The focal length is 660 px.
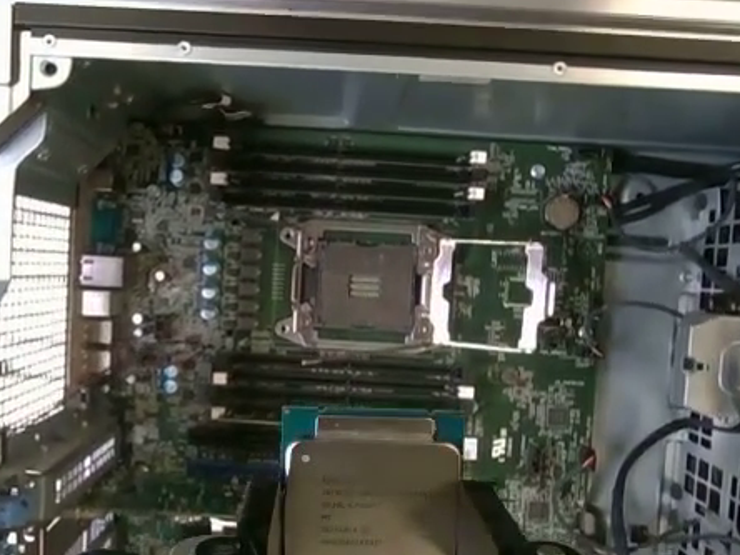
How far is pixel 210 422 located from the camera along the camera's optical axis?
38.9 cm

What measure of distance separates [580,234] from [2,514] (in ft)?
1.114

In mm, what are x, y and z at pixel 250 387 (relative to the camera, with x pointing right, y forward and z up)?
(-71, 385, -65)

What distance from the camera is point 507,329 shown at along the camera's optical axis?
40.3cm

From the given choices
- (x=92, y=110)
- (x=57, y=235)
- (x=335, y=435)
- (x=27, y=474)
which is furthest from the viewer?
(x=57, y=235)

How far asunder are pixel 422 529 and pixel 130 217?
290 millimetres

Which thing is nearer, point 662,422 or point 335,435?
point 335,435

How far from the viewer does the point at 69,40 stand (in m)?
0.238

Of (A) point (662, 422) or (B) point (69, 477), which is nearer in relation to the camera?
(B) point (69, 477)

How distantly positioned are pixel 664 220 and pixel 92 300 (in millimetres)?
350

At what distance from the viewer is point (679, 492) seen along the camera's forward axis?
424 mm

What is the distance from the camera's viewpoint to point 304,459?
0.158 meters

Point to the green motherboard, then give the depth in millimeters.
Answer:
(527, 397), 406 millimeters

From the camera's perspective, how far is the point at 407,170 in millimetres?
395

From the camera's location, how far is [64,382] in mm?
344

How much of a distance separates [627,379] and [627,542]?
9.9 cm

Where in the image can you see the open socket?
(355, 287)

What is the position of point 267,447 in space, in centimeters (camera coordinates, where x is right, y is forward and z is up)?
(-6.2, 39.1, -10.3)

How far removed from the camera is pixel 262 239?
391 millimetres
